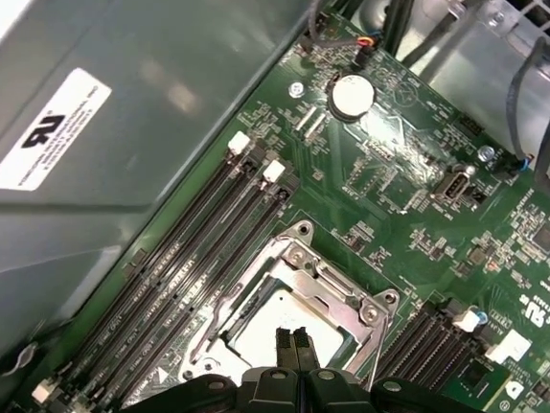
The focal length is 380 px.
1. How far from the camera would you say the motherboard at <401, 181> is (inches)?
Its depth is about 7.6 in.
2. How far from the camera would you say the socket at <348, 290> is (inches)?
Its depth is about 7.3 in.
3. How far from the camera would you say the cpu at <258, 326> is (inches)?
Its depth is about 7.3 in.
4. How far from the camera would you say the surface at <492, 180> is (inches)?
Its depth is about 7.6 in.
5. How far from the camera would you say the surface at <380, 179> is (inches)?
Its depth is about 7.6 in.
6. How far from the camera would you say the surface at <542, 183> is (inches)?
Its depth is about 7.0 in.
